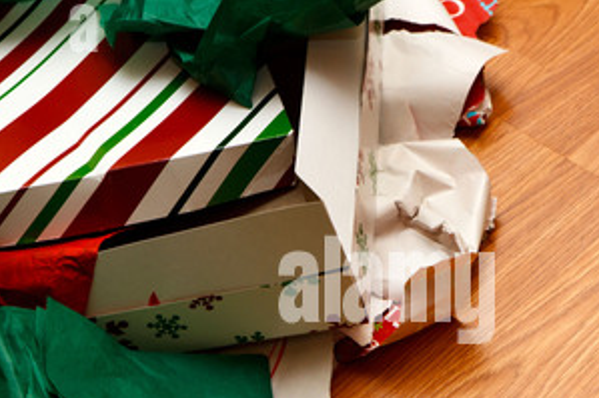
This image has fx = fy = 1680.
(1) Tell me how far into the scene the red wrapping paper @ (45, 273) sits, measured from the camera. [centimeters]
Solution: The depth is 139.9 cm.
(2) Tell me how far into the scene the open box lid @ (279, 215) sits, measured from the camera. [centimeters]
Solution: The depth is 138.0 cm.
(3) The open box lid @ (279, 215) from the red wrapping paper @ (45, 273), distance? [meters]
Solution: Straight line: 0.203 m.
